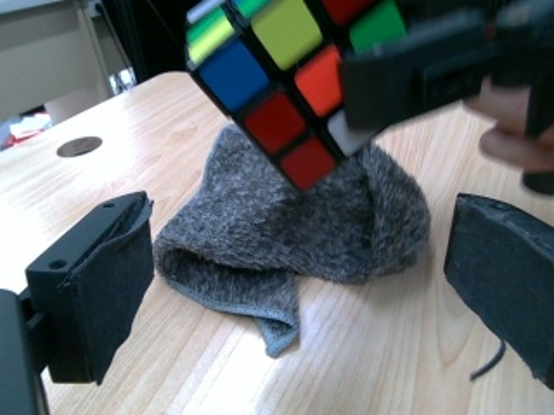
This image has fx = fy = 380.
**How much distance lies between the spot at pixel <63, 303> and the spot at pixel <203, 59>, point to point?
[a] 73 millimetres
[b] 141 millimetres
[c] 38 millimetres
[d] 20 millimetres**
[a] 73 millimetres

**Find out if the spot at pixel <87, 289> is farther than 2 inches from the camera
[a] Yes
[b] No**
[a] Yes

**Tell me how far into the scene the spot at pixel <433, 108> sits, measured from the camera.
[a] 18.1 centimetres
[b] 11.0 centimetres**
[b] 11.0 centimetres

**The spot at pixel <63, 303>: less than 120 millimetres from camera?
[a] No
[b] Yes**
[b] Yes

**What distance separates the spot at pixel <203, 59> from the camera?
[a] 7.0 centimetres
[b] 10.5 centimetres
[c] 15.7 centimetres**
[b] 10.5 centimetres

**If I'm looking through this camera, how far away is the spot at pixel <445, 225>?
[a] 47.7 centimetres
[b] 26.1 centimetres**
[b] 26.1 centimetres

